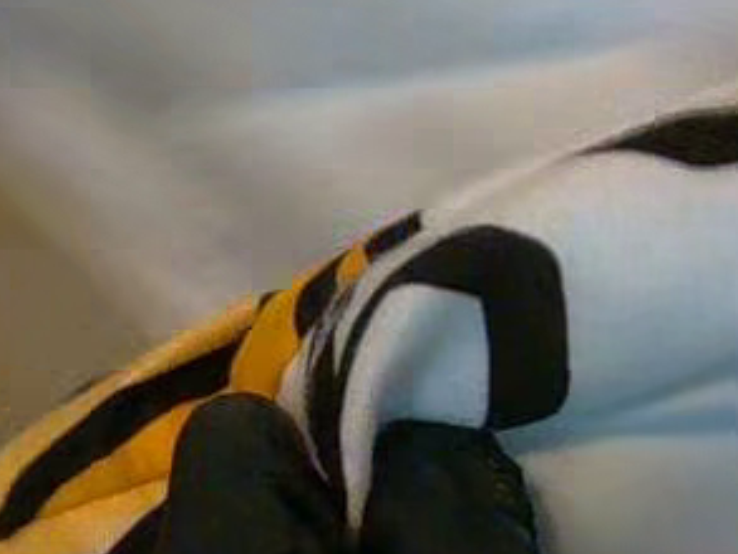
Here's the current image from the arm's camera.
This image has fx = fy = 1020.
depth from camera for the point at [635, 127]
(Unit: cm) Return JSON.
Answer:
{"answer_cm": 9.0}
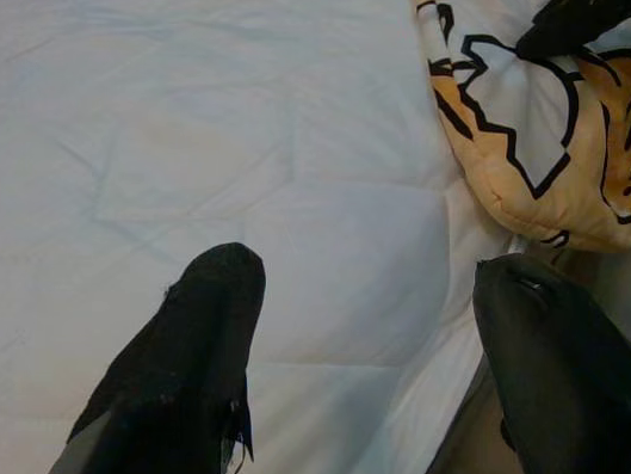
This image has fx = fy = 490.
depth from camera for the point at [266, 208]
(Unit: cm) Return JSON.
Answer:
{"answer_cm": 28.4}
